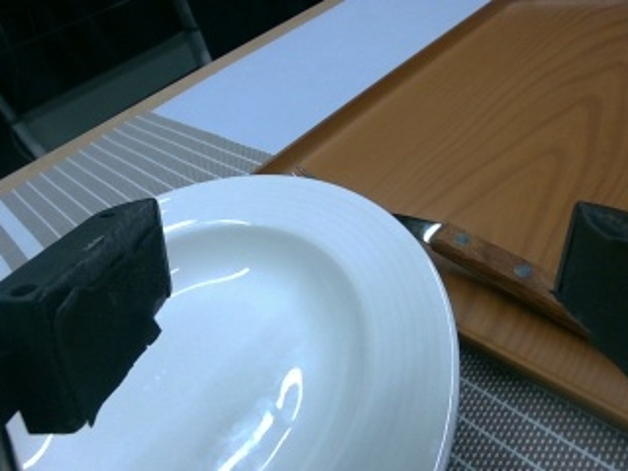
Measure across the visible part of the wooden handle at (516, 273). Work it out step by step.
Actual size: about 1.4 cm
Endpoints: (506, 292), (524, 259)
Size in pixels = sqrt((524 - 506)^2 + (292 - 259)^2) = 38 px
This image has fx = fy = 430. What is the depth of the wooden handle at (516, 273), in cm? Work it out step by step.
Depth = focal length * actual size / size in pixels = 430 * 1.4 / 38 = 15.8 cm
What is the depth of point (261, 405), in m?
0.161
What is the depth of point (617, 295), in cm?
7.4
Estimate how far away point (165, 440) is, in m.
0.159
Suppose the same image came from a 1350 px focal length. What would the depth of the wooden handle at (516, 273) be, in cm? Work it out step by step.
Depth = focal length * actual size / size in pixels = 1350 * 1.4 / 38 = 49.7 cm
